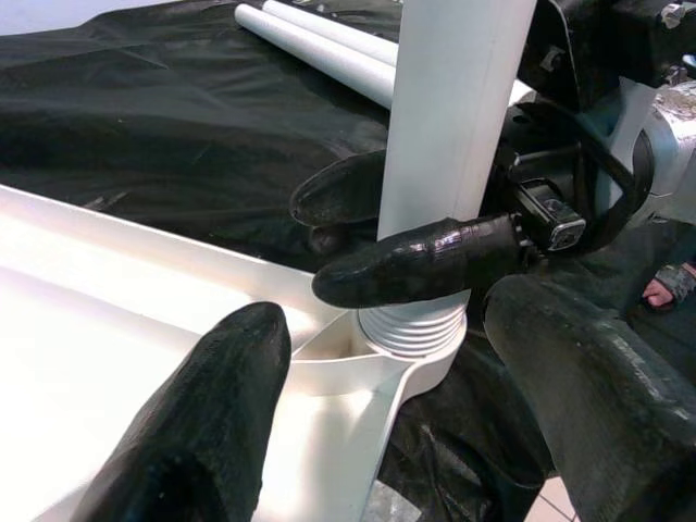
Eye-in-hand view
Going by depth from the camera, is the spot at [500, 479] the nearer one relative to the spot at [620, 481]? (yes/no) no
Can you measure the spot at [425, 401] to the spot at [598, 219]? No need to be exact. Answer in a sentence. The distance is about 4 inches.
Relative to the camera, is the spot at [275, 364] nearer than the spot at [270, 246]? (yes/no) yes
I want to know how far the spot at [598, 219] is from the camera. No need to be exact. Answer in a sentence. That's 6 inches.
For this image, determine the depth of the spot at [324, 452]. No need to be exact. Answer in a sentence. It's 7 inches away.
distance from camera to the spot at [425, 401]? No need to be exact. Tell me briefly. Somewhere near 8 inches.
